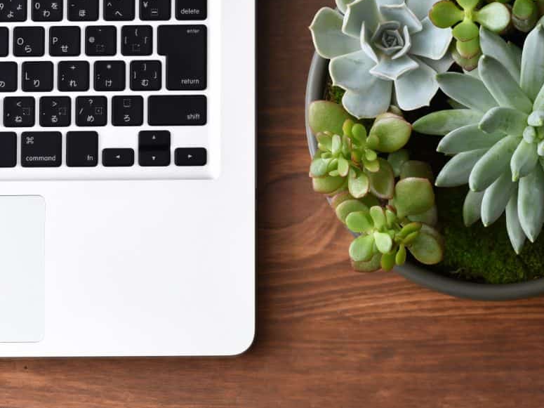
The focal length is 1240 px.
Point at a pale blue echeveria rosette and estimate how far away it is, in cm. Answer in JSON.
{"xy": [382, 40], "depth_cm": 59.3}
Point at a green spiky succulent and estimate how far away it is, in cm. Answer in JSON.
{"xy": [540, 132], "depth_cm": 55.3}
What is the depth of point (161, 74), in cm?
69.3
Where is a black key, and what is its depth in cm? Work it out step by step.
Location: (184, 55)
Edge pixels: (178, 25), (190, 89)
Apparent size = √((190 − 178)² + (89 − 25)²) = 65 px
True size ≈ 3.6 cm
Depth = focal length × true size ÷ apparent size = 1240 × 3.6 ÷ 65 = 68.7 cm
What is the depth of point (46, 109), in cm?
69.1
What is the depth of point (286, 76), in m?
0.722
